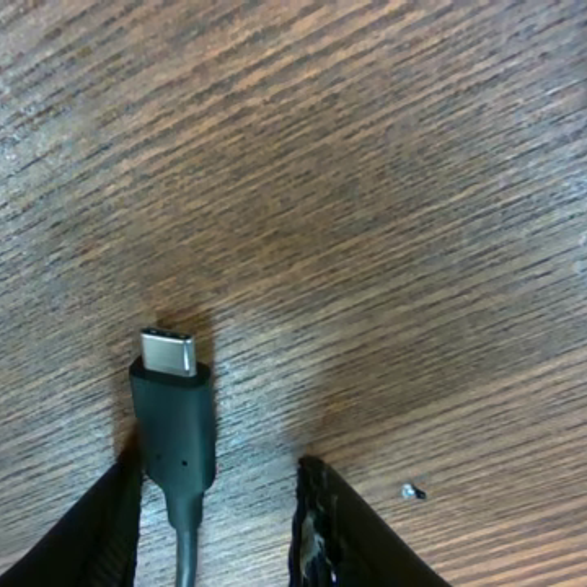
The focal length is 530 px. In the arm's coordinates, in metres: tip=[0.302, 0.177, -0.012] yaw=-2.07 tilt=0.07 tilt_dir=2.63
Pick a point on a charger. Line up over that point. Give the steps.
Charger: pixel (173, 419)
Where the gripper would land: (222, 484)
Offset right in the image ≈ -0.008 m
Offset up in the image ≈ 0.019 m
Image right, in the arm's axes = (cos(yaw), sin(yaw)) = (cos(-2.07), sin(-2.07)) = (-0.479, -0.878)
Image up, in the arm's axes = (-sin(yaw), cos(yaw)) = (0.878, -0.479)
Move = offset right × image right + offset up × image up = -0.008 × (-0.479, -0.878) + 0.019 × (0.878, -0.479) = (0.021, -0.002) m
Target = tip + move = (0.302, 0.177) + (0.021, -0.002) = (0.323, 0.175) m
Distance to move = √(0.021² + (-0.002)²) = 0.021 m
Lined up before the move (within 0.02 m)? 0.021 ≥ 0.02, so no
